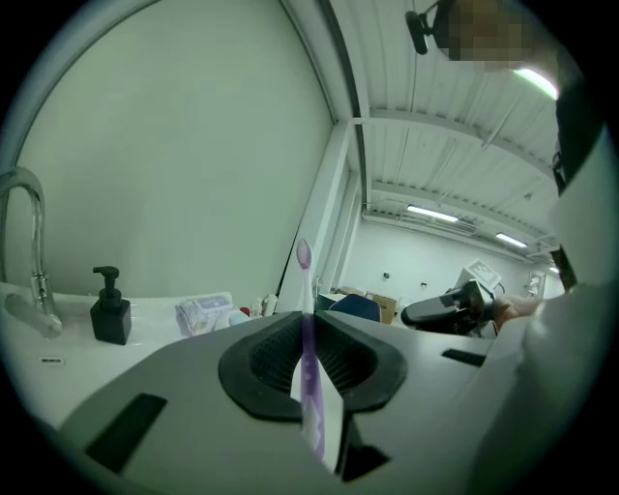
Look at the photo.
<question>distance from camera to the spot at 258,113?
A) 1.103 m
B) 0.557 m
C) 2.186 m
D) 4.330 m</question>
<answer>B</answer>
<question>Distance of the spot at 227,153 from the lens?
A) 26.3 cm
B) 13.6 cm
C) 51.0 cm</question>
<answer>C</answer>
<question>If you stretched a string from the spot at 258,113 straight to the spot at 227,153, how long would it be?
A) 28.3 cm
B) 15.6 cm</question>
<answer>A</answer>
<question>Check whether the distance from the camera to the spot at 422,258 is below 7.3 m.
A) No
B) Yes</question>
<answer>B</answer>
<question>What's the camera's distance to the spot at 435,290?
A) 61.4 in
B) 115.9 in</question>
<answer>B</answer>
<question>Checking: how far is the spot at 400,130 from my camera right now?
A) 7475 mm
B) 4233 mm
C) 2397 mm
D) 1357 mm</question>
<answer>D</answer>
